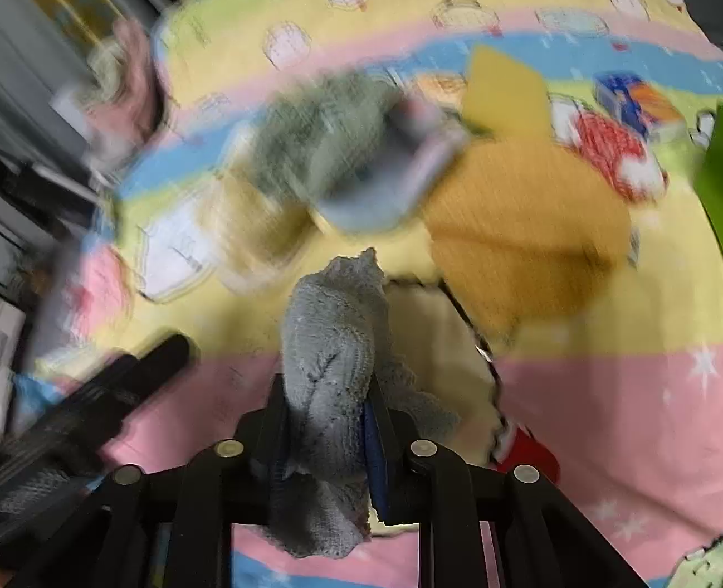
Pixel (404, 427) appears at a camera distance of 9.0 centimeters.
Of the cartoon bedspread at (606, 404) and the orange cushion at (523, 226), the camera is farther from the orange cushion.
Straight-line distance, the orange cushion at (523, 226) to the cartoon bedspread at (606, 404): 9.7 centimeters.
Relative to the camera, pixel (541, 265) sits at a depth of 15.1 centimeters.
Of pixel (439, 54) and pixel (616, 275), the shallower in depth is pixel (616, 275).
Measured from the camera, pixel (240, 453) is 7.3 centimeters away.
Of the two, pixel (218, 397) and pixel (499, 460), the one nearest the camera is pixel (499, 460).
